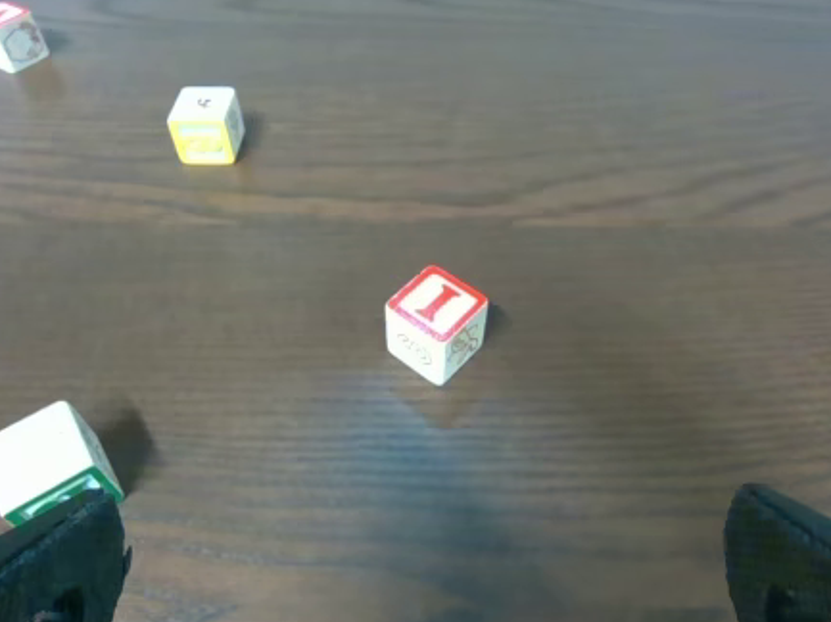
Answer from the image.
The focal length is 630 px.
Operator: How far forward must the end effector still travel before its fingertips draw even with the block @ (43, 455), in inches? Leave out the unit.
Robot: 3.6
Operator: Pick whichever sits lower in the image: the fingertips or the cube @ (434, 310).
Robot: the fingertips
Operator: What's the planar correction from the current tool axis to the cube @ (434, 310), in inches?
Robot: 0.3 right, then 1.1 down
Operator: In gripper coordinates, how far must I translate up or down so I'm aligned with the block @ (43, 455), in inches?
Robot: 2.2 down
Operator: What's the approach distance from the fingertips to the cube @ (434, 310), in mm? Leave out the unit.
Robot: 147
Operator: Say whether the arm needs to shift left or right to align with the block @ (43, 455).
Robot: left
